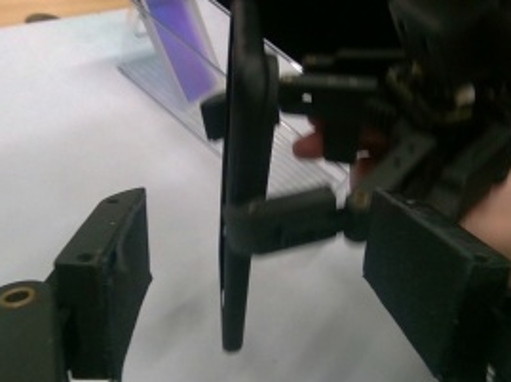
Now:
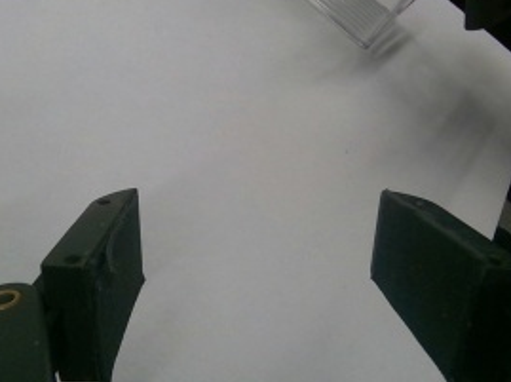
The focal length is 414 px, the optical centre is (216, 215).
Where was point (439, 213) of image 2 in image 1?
on the gripper
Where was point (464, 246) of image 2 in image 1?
on the gripper
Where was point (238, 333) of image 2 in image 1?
out of view
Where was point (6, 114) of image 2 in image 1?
out of view
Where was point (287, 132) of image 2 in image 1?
[215, 348]
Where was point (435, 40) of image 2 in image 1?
hidden
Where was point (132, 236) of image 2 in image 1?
on the gripper
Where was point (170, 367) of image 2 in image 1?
out of view
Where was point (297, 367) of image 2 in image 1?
out of view
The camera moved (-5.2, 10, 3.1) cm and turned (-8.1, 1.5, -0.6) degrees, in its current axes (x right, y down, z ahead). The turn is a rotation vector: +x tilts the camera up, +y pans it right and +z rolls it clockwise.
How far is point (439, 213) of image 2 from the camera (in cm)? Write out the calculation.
In image 1: it moves with the camera, so can't triangulate
Estimated depth ≈ 8.8 cm
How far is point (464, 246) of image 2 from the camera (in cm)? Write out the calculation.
In image 1: it moves with the camera, so can't triangulate
Estimated depth ≈ 7.5 cm
